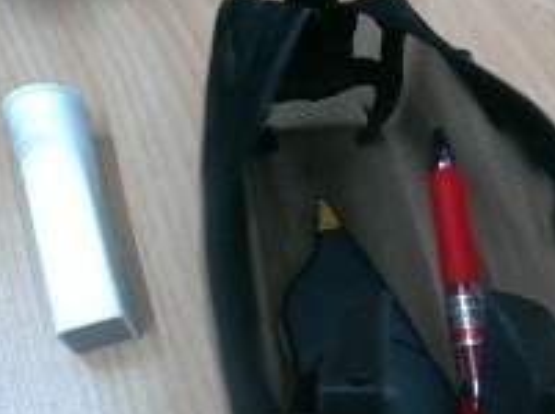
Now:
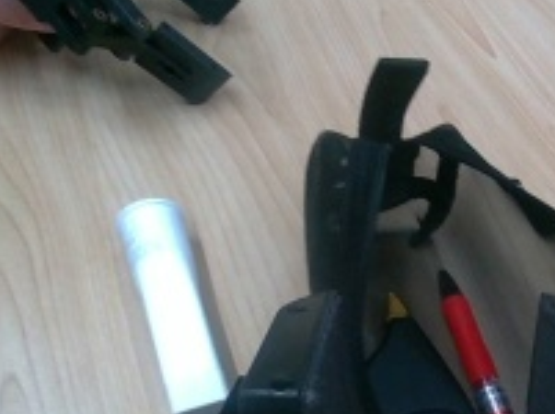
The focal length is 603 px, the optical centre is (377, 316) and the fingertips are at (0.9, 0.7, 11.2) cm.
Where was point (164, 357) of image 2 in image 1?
[49, 267]
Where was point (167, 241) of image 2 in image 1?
[58, 134]
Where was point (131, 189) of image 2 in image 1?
[32, 78]
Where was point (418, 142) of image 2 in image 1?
[354, 8]
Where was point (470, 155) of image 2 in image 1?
[417, 25]
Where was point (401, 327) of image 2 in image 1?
[334, 240]
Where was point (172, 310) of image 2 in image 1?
[60, 214]
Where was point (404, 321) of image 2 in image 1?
[337, 234]
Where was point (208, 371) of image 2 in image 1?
[101, 283]
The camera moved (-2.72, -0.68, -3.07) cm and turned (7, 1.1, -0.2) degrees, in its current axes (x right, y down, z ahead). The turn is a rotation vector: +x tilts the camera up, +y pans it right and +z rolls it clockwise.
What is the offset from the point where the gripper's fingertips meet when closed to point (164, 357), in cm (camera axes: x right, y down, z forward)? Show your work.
Match in image 1: (49, 267)
Lens distortion: small
Without the rotation = (49, 267) rotated by (-7, -1.1, 0.2) degrees = (35, 339)
Shift in x = 35 - 164 = -129 px
Pixels from centre = 35 - 377 = -342 px
Depth = (focal length * move right - pixels from centre * move ahead) / shift = (603 * (-2.72) - (-342) * (-3.07)) / (-129) = (-1640.16 - 1049.94) / (-129) = -2690.1 / (-129) = 20.9 cm
Right of the camera = (x - centre x) * depth / focal length = (164 - 377) * 20.9 / 603 = -7.4 cm
Down from the camera = (y - centre y) * depth / focal length = (357 - 316) * 20.9 / 603 = 1.4 cm
Offset = (right, down, depth) - fingertips = (-7.4, 1.4, 20.9) - (0.9, 0.7, 11.2) = (-8.3, 0.7, 9.7) cm
Between the fingers? no
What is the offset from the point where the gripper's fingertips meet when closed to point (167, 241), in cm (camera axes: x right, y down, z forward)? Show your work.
Match in image 1: (58, 134)
Lens distortion: small
Without the rotation = (58, 134) rotated by (-7, -1.1, 0.2) degrees = (53, 209)
Shift in x = 53 - 167 = -114 px
Pixels from centre = 53 - 377 = -324 px
Depth = (focal length * move right - pixels from centre * move ahead) / shift = (603 * (-2.72) - (-324) * (-3.07)) / (-114) = (-1640.16 - 994.68) / (-114) = -2634.84 / (-114) = 23.1 cm
Right of the camera = (x - centre x) * depth / focal length = (167 - 377) * 23.1 / 603 = -8.0 cm
Down from the camera = (y - centre y) * depth / focal length = (241 - 316) * 23.1 / 603 = -2.9 cm
Offset = (right, down, depth) - fingertips = (-8.0, -2.9, 23.1) - (0.9, 0.7, 11.2) = (-8.9, -3.6, 11.9) cm
Between the fingers? no
